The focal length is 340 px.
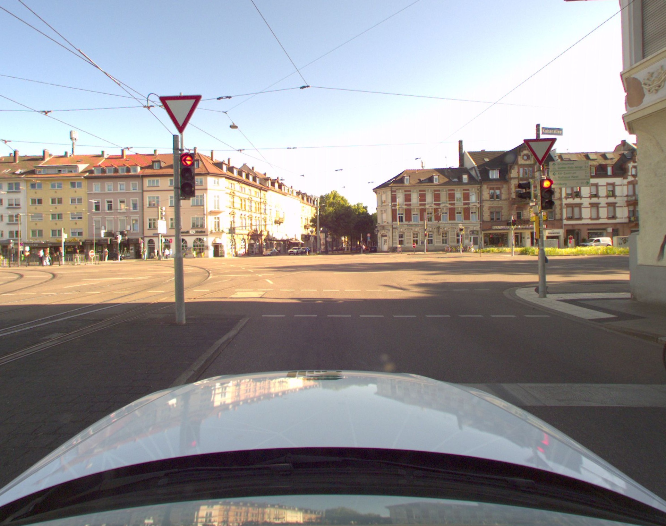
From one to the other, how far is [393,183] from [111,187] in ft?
160

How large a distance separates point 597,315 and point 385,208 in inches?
2072

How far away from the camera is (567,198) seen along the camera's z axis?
59.3m

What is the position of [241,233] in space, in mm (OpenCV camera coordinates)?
(-17697, -5680, 63061)

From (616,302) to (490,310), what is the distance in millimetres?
2843

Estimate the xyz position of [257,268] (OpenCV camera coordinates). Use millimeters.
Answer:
(-4619, 322, 20282)

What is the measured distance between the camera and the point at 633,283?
325 inches

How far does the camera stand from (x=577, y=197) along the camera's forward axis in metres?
59.4

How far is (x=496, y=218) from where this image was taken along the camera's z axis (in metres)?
59.0

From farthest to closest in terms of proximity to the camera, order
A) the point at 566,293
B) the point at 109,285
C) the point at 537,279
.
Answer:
the point at 537,279 → the point at 109,285 → the point at 566,293

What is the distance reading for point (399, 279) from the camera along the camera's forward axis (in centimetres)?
1405

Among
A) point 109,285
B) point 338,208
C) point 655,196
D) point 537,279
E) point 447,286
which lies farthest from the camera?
point 338,208

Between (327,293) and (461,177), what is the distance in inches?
2206

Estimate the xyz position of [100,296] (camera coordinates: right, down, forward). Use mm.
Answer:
(-6959, 998, 9636)

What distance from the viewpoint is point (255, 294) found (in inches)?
379

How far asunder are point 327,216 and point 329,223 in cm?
156

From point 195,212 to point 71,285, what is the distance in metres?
46.4

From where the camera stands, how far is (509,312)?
25.0 ft

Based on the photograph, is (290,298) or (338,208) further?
(338,208)

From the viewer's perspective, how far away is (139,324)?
240 inches

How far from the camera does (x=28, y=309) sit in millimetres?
7720

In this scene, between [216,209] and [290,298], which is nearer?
[290,298]

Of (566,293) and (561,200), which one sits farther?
(561,200)
